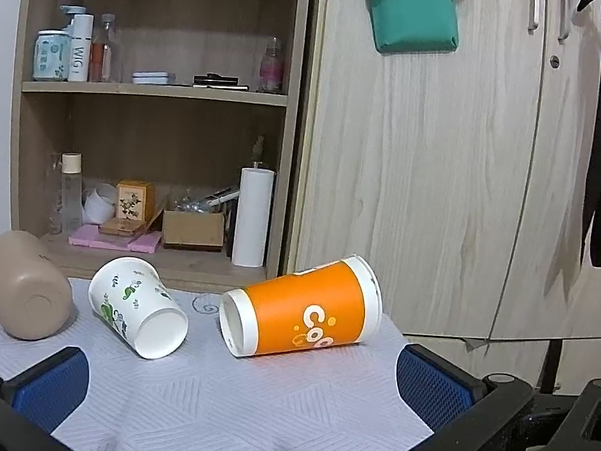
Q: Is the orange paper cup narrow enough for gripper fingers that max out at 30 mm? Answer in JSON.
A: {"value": false}
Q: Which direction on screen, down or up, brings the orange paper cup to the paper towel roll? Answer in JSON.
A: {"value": "up"}
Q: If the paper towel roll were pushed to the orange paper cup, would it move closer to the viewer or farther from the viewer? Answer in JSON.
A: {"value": "closer"}
